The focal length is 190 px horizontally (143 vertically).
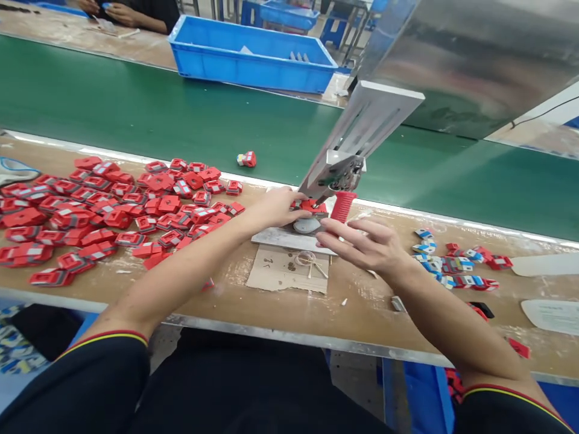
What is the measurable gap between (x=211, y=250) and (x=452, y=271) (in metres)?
0.54

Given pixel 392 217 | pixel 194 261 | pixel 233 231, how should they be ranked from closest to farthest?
pixel 194 261, pixel 233 231, pixel 392 217

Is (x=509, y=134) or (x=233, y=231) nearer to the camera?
(x=233, y=231)

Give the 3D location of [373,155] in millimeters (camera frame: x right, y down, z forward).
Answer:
(420, -414, 1016)

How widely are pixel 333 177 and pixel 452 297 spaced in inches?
10.43

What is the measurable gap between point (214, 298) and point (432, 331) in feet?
1.10

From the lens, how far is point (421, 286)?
0.27m

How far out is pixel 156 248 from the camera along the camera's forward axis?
1.044ft

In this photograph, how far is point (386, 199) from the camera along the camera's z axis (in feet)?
4.28

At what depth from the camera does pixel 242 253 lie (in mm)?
386

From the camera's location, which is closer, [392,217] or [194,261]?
[194,261]

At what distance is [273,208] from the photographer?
0.28 metres

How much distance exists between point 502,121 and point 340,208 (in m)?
1.14

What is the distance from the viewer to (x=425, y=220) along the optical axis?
551 mm

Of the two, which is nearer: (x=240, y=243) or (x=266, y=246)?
(x=240, y=243)

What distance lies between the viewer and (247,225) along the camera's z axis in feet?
0.85

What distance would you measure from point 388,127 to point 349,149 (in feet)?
0.18

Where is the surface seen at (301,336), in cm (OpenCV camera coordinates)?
(1.8, 28.0, 33.6)

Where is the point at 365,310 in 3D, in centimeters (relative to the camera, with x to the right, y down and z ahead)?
(14.5, 24.0, 38.3)

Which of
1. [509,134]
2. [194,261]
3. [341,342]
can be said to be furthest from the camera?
[509,134]

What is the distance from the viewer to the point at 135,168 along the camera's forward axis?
0.44 metres

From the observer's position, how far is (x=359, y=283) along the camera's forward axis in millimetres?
411

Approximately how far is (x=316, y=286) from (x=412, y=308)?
5.98 inches
